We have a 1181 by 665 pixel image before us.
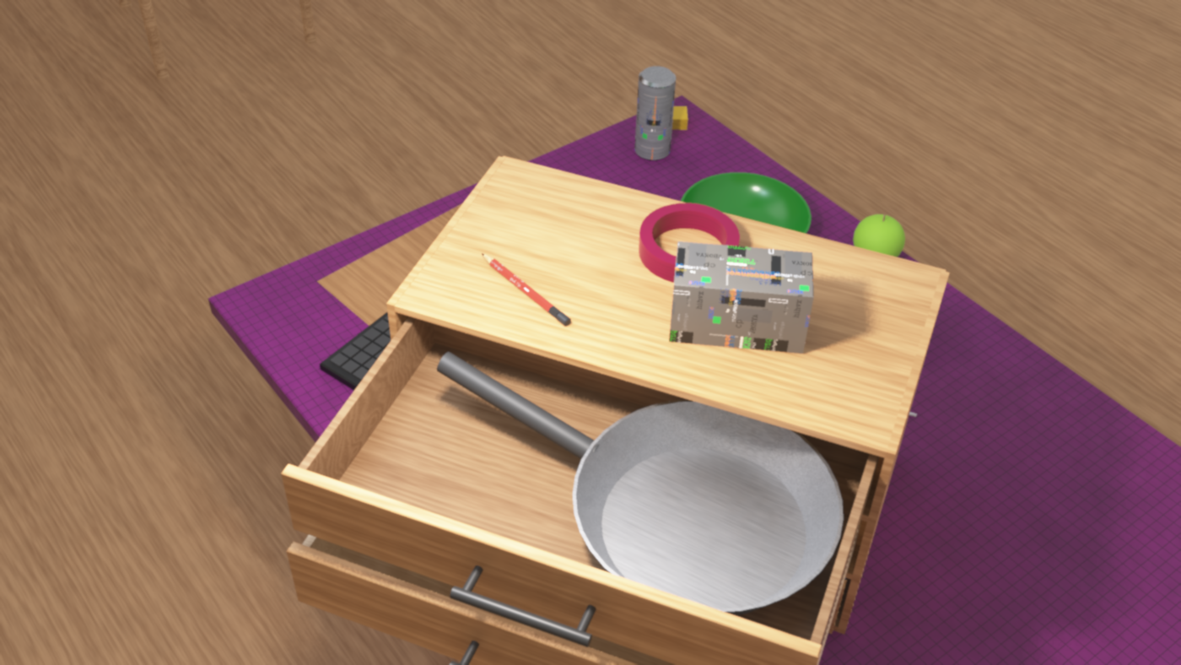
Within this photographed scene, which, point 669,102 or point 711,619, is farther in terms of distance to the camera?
point 669,102

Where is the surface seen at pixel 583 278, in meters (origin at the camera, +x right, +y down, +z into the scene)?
(-0.007, -0.054, 1.286)

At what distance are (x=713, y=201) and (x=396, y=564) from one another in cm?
85.1

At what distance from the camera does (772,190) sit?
1.81 metres

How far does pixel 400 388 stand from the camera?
4.219ft

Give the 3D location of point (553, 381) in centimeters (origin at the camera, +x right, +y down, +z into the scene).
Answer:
(-3.7, 4.9, 130.5)

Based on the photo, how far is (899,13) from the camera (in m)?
3.46

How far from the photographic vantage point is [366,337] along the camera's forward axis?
62.98 inches

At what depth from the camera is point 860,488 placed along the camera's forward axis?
3.710 ft

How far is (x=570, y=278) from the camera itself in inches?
50.60

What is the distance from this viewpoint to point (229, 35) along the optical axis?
130.52 inches

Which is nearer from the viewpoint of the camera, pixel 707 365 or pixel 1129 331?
pixel 707 365

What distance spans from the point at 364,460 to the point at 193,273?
1568mm

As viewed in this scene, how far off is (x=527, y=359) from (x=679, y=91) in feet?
6.53

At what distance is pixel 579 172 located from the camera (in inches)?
74.01

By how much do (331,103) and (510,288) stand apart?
1977 mm
